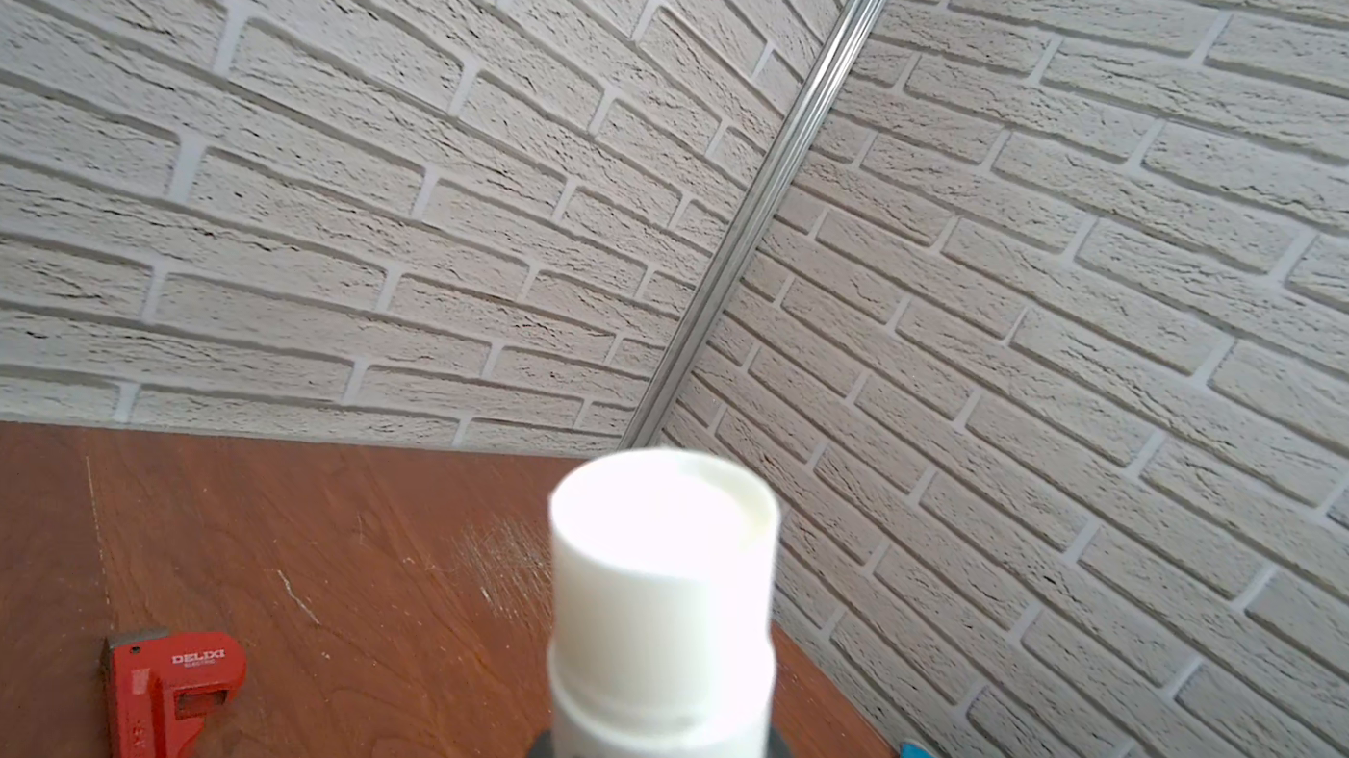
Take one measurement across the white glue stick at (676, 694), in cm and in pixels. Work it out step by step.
Real size ≈ 2.3 cm
Edge pixels: (553, 693), (771, 696)
Size in the image = √((771 - 553)² + (696 - 693)²) = 218 px
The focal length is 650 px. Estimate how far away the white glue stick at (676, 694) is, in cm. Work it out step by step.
Depth = focal length × real size / size in the image = 650 × 2.3 / 218 = 6.9 cm
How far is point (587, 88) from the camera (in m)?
0.652
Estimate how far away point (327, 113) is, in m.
0.517
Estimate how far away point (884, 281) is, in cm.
76.7
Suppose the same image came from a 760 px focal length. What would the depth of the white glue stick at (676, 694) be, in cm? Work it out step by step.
Depth = focal length × real size / size in the image = 760 × 2.3 / 218 = 8.0 cm
